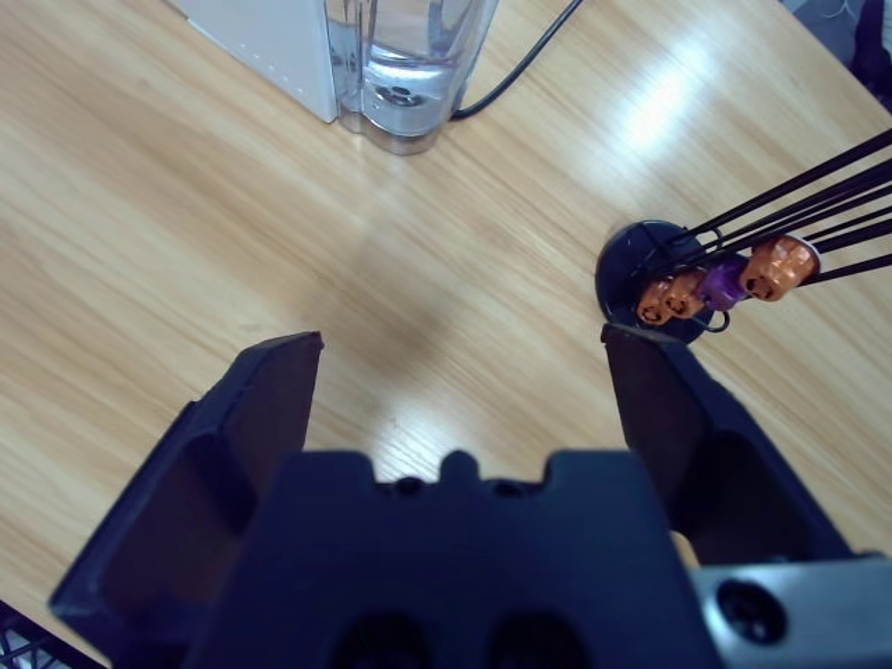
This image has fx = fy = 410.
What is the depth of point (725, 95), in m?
0.38
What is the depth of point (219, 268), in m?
0.28
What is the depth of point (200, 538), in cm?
7.0
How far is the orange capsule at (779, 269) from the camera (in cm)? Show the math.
True size ≈ 2.8 cm
Edges: (760, 245), (793, 288)
Size in the image = sqrt((793 - 760)^2 + (288 - 245)^2) = 54 px
Depth = focal length * true size / size in the image = 410 * 2.8 / 54 = 21.3 cm
